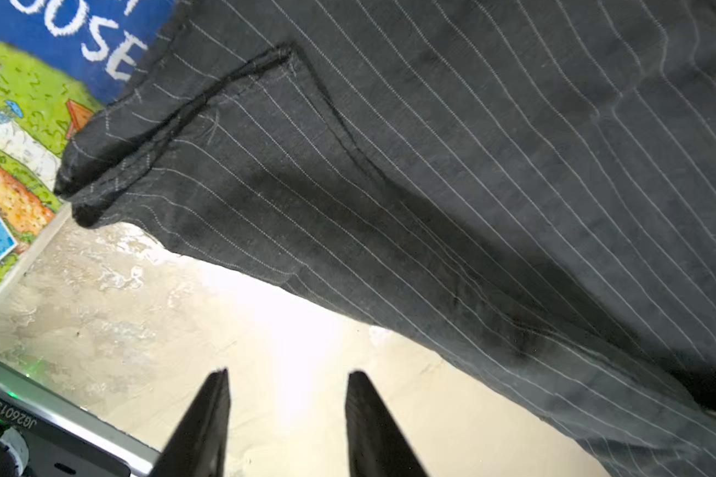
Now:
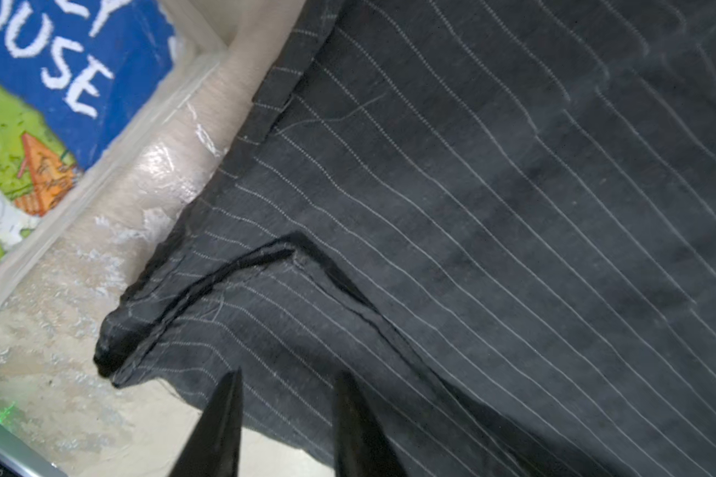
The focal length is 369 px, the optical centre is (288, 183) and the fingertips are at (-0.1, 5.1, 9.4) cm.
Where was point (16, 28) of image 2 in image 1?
[54, 10]
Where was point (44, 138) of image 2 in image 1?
[87, 104]
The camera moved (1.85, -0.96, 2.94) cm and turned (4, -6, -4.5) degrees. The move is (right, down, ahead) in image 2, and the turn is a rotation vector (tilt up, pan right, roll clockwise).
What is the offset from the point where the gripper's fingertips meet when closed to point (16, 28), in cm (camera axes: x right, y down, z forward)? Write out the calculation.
In image 1: (54, 10)
Lens distortion: small
With the camera's turn undone = (54, 10) rotated by (-4, 6, 4.5) degrees = (123, 34)
Parallax in x = 123 - 16 = 107 px
Pixels from centre = 123 - 288 = -165 px
Depth = (focal length · move right - pixels from centre · move ahead) / parallax = (369 · 1.85 - (-165) · 2.94) / 107 = (682.65 - (-485.1)) / 107 = 1167.75 / 107 = 10.9 cm
Right of the camera ≈ -8.0 cm
Down from the camera ≈ -4.3 cm
From the fingertips = (right, down, depth) - fingertips = (-8.0, -4.3, 10.9) - (-0.1, 5.1, 9.4) = (-7.9, -9.4, 1.5) cm
Would closing now pinch that exact spot? no
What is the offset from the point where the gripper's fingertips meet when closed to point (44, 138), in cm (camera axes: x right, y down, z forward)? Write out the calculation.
In image 1: (87, 104)
Lens distortion: small
With the camera's turn undone = (87, 104) rotated by (-4, 6, 4.5) degrees = (142, 121)
Parallax in x = 142 - 44 = 98 px
Pixels from centre = 142 - 288 = -146 px
Depth = (focal length · move right - pixels from centre · move ahead) / parallax = (369 · 1.85 - (-146) · 2.94) / 98 = (682.65 - (-429.24)) / 98 = 1111.89 / 98 = 11.3 cm
Right of the camera = (x - centre x) · depth / focal length = (44 - 288) · 11.3 / 369 = -7.5 cm
Down from the camera = (y - centre y) · depth / focal length = (138 - 183) · 11.3 / 369 = -1.4 cm
From the fingertips = (right, down, depth) - fingertips = (-7.5, -1.4, 11.3) - (-0.1, 5.1, 9.4) = (-7.4, -6.5, 1.9) cm
Would closing now pinch that exact spot? no
